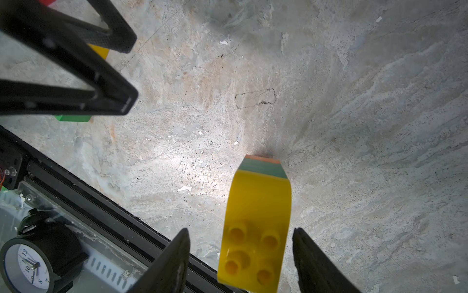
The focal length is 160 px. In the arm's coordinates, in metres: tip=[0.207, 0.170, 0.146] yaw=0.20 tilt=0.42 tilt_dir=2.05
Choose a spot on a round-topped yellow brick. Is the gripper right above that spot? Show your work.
Round-topped yellow brick: pixel (257, 215)
Spot straight below the gripper: (239, 238)
Gap right in the picture ≈ 0.010 m
Gap up in the picture ≈ 0.017 m
Picture right, in the arm's axes = (cos(yaw), sin(yaw)) = (cos(0.20), sin(0.20)) = (0.980, 0.199)
Picture up, in the arm's axes = (-sin(yaw), cos(yaw)) = (-0.199, 0.980)
Move = gap right × picture right + gap up × picture up = 0.010 × (0.980, 0.199) + 0.017 × (-0.199, 0.980) = (0.006, 0.019) m
Target = tip + move = (0.207, 0.170) + (0.006, 0.019) = (0.213, 0.189) m
Distance to move = √(0.006² + 0.019²) = 0.01992 m
Lined up (within 0.02 m)? 0.01992 < 0.02, so yes
